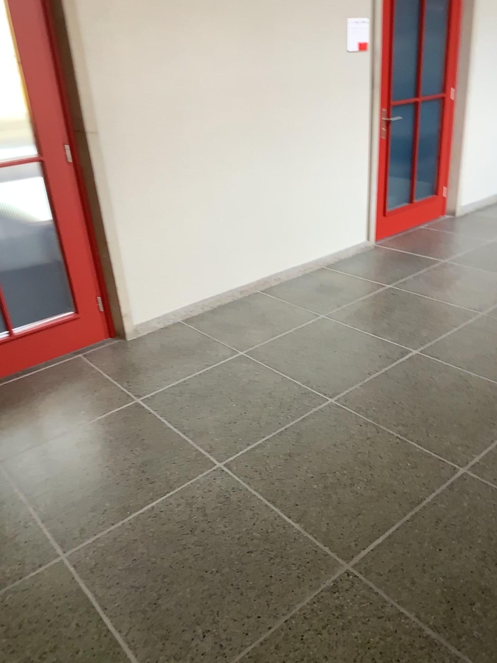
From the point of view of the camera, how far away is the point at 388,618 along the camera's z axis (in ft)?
5.26

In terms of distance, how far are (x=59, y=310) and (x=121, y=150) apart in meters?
0.97

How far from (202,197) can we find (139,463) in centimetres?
184

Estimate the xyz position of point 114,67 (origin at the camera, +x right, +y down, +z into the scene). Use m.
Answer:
(-0.71, -1.37, 2.88)

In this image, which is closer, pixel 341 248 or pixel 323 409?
pixel 323 409

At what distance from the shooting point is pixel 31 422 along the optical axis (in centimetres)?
264

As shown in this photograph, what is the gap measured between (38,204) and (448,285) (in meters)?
2.69

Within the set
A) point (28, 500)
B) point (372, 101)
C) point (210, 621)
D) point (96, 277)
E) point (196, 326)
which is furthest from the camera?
point (372, 101)

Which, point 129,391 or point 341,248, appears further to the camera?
point 341,248

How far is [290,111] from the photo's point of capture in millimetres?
3725

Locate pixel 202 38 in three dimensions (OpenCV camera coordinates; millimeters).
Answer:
(-273, -1664, 3152)

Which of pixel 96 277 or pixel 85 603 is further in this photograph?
pixel 96 277

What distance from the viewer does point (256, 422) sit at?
8.29 ft

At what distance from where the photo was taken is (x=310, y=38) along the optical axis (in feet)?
12.0

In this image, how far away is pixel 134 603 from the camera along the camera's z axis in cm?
171

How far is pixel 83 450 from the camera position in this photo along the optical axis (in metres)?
2.41

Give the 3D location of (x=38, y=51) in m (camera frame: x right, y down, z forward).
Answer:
(-1.02, -1.35, 2.68)

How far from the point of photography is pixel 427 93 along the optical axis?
15.7ft

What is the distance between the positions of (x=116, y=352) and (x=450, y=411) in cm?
186

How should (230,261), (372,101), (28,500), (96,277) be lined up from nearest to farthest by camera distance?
(28,500)
(96,277)
(230,261)
(372,101)

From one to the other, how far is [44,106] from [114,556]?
2165mm

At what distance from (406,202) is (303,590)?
3928mm

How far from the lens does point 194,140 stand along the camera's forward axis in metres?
3.32
